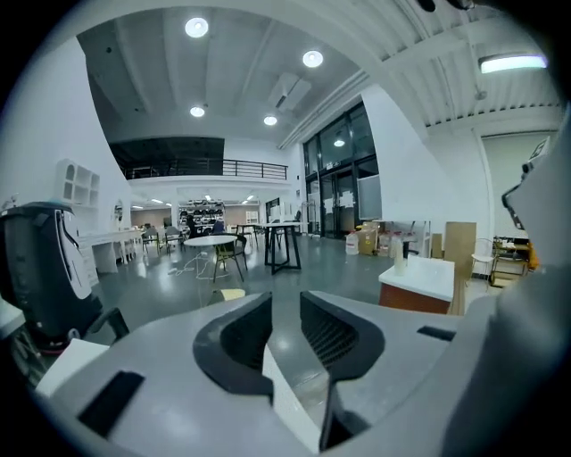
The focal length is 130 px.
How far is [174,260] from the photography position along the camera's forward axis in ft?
8.458

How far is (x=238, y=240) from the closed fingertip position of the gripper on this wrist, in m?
1.784

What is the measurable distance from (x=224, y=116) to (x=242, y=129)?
108.5cm

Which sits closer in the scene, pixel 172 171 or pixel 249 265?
pixel 249 265

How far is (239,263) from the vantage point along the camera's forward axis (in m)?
2.489

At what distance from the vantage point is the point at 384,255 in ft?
8.083

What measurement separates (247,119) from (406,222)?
7308 millimetres

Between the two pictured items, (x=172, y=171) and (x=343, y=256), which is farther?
(x=172, y=171)

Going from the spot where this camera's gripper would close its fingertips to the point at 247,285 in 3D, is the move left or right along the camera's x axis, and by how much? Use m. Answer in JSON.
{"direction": "left", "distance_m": 0.518}

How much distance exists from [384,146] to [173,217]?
753.4 cm

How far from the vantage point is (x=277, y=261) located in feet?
8.705

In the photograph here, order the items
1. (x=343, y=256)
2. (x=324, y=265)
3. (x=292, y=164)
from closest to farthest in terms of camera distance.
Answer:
(x=324, y=265), (x=343, y=256), (x=292, y=164)

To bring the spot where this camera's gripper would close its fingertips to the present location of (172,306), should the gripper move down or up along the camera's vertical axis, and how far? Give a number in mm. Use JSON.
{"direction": "down", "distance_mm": 777}

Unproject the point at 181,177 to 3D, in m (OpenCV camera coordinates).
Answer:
(-4.301, -2.034, 4.501)

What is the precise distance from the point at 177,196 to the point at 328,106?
23.211 ft

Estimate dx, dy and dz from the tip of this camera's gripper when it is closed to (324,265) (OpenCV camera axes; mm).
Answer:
(656, 633, 2172)

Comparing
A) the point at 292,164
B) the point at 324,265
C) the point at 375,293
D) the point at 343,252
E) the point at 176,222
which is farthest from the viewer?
the point at 292,164

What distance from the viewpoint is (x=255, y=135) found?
594.4 centimetres

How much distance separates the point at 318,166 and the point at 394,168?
130.44 inches

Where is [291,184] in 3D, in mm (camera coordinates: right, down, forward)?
(237, -2220, 6824)

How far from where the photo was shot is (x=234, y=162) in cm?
581.8

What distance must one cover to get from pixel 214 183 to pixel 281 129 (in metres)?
4.226

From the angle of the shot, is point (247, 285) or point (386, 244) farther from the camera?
point (386, 244)

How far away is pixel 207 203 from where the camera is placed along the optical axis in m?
5.380

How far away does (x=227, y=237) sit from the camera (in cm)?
131.4

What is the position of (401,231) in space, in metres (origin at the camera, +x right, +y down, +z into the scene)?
(2.333, 0.099, 2.265)

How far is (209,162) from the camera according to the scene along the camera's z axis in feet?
17.771
